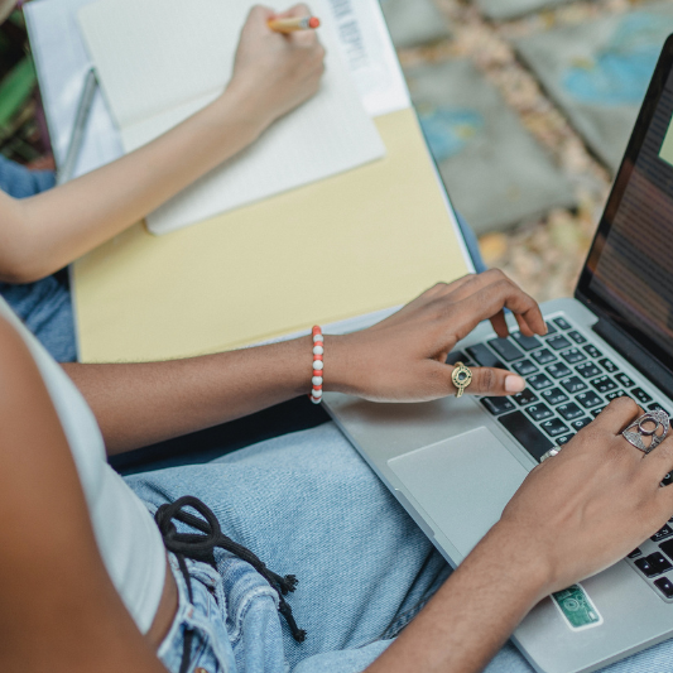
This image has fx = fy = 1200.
Camera-to-laptop keyboard range in centimeters?
72.9
